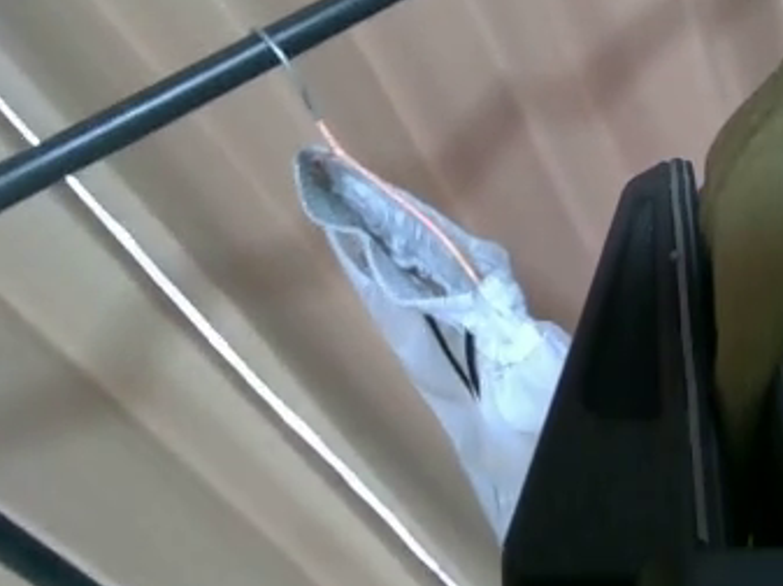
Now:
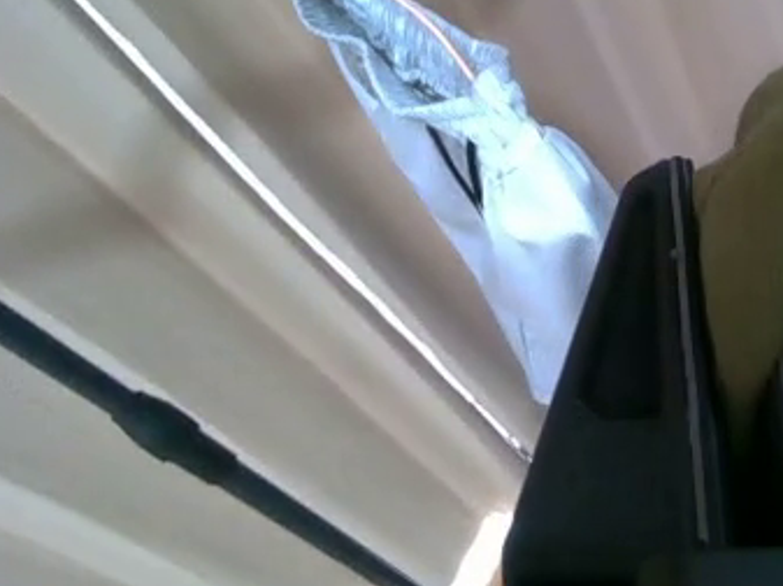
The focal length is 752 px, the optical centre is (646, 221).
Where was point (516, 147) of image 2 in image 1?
[517, 345]
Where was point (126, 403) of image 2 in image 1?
out of view
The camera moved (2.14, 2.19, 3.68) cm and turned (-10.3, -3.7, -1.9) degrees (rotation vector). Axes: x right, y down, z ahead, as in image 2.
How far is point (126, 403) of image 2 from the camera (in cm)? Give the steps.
In image 1: out of view, so can't triangulate
Estimated depth ≈ 48.8 cm
